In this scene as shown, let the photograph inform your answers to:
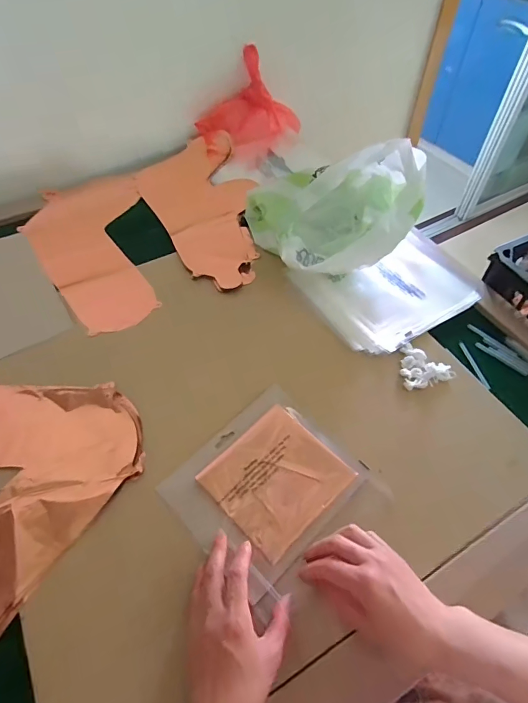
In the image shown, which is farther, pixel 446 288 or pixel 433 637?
pixel 446 288

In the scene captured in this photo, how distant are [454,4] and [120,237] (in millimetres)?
1092

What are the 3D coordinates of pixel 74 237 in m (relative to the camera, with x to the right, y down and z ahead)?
(-0.354, -0.212, 0.763)

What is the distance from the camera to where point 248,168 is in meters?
0.848

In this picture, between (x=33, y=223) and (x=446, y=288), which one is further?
(x=33, y=223)

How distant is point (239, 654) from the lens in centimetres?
33.7

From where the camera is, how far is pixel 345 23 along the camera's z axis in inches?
46.43

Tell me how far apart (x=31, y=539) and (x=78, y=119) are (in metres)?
0.746

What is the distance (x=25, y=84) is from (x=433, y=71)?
1080 millimetres

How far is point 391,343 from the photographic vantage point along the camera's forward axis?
0.585 meters

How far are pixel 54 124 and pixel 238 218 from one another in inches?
15.37

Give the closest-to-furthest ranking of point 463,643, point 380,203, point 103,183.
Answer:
point 463,643
point 380,203
point 103,183

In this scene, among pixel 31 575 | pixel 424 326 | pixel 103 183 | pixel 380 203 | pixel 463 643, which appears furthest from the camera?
pixel 103 183

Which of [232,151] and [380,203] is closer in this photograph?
[380,203]

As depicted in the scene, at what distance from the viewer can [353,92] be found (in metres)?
1.289

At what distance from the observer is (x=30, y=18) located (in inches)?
27.30

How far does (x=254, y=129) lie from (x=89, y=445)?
744 mm

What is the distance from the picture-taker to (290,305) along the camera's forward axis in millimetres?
625

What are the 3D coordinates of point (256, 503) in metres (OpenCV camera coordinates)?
(-0.008, 0.169, 0.453)

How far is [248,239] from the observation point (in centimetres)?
73.0

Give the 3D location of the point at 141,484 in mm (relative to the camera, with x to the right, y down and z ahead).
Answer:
(-139, 152, 465)

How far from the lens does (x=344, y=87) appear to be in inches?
50.84

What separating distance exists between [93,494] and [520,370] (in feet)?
1.914
